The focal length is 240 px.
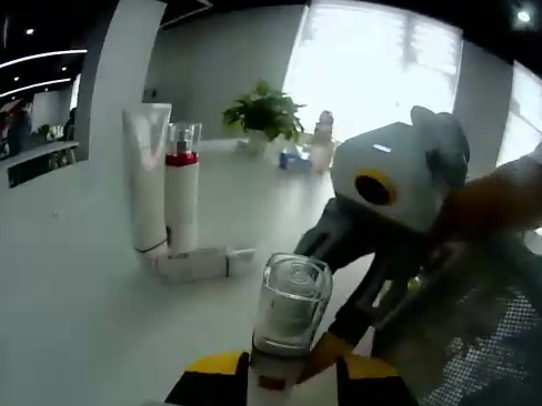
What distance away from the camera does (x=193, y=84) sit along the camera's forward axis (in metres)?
2.643

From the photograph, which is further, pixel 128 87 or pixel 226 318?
pixel 128 87

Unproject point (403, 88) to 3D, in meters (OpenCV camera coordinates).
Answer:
(1.190, -1.160, 1.782)

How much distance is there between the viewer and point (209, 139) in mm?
2751

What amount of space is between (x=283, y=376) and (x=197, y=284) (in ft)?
0.520

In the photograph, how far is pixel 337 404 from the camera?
0.125 meters

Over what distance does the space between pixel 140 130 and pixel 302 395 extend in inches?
10.57

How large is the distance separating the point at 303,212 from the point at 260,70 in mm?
2380

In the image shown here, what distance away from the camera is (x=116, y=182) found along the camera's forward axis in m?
0.542

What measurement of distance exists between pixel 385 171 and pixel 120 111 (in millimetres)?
2939

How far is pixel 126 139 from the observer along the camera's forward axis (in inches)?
7.26

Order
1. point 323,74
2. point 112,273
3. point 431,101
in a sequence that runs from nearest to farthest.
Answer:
point 112,273 → point 431,101 → point 323,74

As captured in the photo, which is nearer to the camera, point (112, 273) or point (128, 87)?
point (112, 273)

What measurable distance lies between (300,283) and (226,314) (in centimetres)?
13.7

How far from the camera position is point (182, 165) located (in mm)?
247

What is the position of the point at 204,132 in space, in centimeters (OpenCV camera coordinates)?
(-81.9, -89.3, 275.3)

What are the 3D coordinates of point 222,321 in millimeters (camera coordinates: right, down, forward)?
(-48, 109, 199)

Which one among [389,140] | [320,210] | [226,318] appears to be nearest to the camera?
[389,140]

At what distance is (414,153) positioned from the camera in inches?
4.32

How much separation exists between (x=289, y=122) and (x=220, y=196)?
2.186 ft

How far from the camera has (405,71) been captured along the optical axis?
5.655ft

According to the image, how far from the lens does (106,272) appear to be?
9.00 inches

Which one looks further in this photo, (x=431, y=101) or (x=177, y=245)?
(x=431, y=101)
